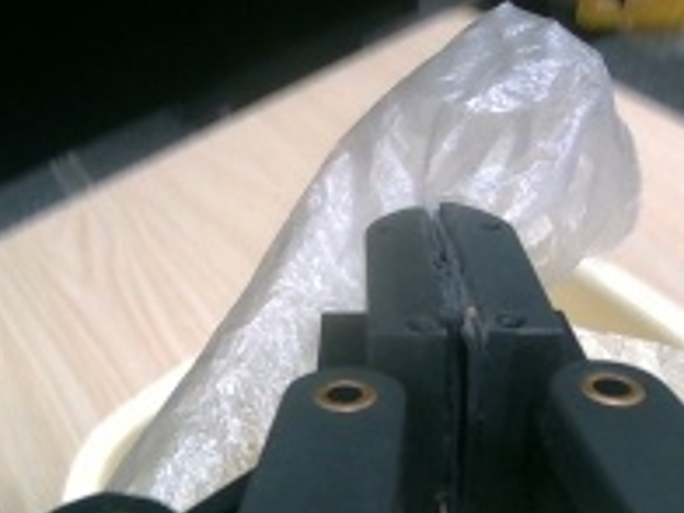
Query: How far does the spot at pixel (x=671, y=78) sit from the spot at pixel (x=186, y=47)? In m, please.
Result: 0.979 m
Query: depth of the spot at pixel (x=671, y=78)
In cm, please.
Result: 151.7 cm
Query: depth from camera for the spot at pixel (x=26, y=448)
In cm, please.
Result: 38.9 cm
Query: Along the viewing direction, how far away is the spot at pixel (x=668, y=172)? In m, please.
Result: 0.450 m
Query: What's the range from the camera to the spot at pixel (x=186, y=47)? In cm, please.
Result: 119.2 cm
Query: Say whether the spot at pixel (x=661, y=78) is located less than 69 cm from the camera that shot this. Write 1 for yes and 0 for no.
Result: 0
